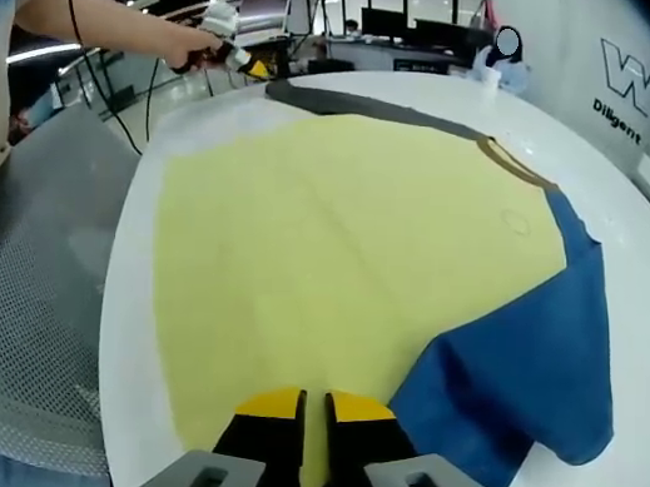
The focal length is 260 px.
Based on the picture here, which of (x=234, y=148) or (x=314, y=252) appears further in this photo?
(x=234, y=148)

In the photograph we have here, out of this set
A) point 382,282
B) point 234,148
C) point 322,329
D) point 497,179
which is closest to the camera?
point 322,329

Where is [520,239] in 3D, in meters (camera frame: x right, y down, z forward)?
(0.164, -0.008, 0.180)

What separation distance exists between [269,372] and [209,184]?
20.0 cm

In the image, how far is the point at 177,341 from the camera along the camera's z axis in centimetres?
13.6

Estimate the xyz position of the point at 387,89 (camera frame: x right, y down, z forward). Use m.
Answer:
(0.138, -0.337, 0.499)

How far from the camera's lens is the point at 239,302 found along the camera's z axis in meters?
0.154

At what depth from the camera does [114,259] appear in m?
0.188

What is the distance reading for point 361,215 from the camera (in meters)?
0.206

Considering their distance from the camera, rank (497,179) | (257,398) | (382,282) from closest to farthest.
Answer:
(257,398) < (382,282) < (497,179)

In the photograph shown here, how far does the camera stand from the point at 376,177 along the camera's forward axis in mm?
243

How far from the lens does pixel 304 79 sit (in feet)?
1.938

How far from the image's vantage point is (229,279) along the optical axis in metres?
0.167

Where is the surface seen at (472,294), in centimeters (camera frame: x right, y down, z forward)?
(9.7, 3.1, 15.2)

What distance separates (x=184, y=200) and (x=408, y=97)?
45.7 cm

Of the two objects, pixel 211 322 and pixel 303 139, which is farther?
pixel 303 139

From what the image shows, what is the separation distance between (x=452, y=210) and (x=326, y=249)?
114 mm

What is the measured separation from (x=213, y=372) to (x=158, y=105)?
16.096 ft

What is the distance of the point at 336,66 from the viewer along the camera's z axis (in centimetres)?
231.6

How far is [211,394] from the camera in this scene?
0.114 metres

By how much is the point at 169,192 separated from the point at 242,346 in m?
0.204

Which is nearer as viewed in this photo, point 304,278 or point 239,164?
point 304,278

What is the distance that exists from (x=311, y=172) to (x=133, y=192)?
22.5 centimetres
